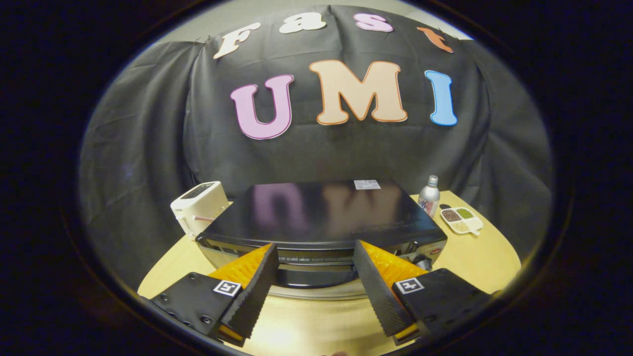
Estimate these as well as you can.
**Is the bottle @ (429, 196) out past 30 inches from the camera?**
nope

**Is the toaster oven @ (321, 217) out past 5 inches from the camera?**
yep

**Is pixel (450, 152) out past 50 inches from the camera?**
nope

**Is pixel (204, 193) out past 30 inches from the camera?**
nope

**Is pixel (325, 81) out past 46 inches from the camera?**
nope

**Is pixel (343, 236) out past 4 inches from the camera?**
yep

